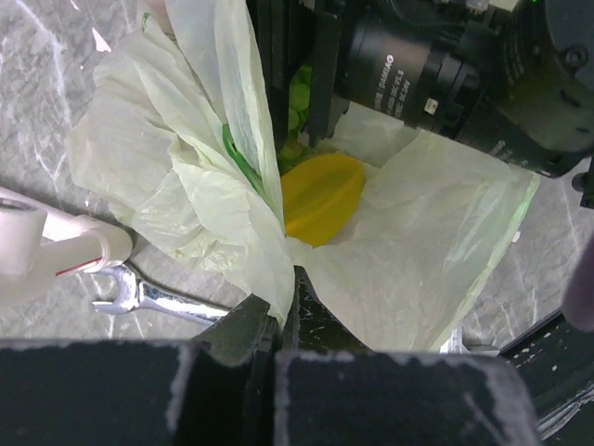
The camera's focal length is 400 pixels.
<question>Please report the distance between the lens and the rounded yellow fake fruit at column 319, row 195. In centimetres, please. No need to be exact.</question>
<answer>Estimated at 30 centimetres.</answer>
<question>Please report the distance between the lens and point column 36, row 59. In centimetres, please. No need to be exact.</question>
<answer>Estimated at 35 centimetres.</answer>
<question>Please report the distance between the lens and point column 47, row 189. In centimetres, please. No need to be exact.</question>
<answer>Estimated at 35 centimetres.</answer>
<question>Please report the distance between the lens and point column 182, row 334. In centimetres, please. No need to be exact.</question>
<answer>Estimated at 36 centimetres.</answer>
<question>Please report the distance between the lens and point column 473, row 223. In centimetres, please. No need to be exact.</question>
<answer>Estimated at 26 centimetres.</answer>
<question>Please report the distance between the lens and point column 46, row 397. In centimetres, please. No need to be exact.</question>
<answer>Estimated at 3 centimetres.</answer>
